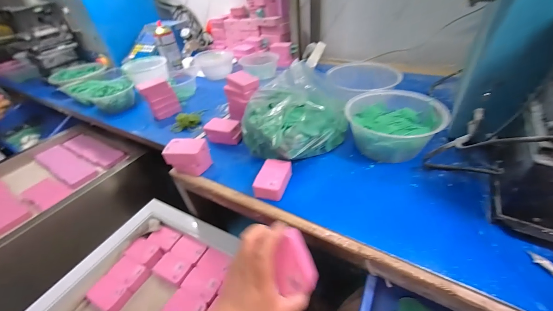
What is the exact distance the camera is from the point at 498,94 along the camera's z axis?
1.227ft

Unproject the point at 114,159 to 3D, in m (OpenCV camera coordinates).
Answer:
(-0.501, 0.011, 0.760)

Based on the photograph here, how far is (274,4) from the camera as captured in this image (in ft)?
2.774

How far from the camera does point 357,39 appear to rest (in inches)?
32.85

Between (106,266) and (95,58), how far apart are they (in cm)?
88.7

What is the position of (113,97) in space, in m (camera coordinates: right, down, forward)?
(-0.472, -0.168, 0.712)

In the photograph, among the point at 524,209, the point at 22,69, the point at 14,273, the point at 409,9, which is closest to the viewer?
the point at 524,209

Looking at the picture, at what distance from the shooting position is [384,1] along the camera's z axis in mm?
737

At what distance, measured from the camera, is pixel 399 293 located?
392 mm

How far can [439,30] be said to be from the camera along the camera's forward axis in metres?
0.675

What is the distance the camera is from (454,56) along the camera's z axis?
0.645 m

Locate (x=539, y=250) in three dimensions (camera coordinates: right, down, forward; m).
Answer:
(0.321, 0.117, 0.300)

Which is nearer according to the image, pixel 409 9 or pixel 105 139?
pixel 409 9

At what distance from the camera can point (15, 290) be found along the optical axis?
57.7 centimetres

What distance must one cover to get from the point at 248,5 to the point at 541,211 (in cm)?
95.2

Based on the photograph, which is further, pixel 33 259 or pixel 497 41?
pixel 33 259

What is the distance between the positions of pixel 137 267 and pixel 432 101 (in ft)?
2.196

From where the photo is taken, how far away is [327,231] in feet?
1.143

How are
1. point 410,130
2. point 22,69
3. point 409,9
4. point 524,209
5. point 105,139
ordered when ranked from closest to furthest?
point 524,209, point 410,130, point 409,9, point 105,139, point 22,69

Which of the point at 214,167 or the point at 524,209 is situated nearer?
the point at 524,209

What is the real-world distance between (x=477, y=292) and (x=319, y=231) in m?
0.185

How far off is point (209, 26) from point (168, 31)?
0.251 m

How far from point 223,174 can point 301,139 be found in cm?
16.7
